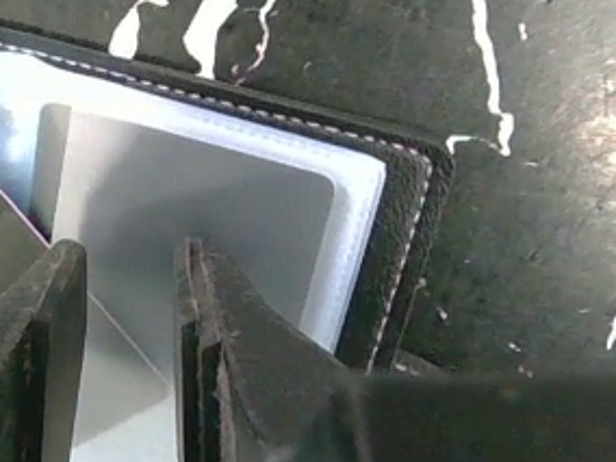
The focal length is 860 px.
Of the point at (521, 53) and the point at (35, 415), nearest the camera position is the point at (35, 415).
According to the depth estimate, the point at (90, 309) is 16.5 centimeters from the camera.
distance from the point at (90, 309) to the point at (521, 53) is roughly 9.2 centimeters
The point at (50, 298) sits 11.0 centimeters from the camera.
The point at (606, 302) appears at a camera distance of 15.3 centimeters.
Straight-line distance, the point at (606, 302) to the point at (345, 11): 6.5 centimeters.
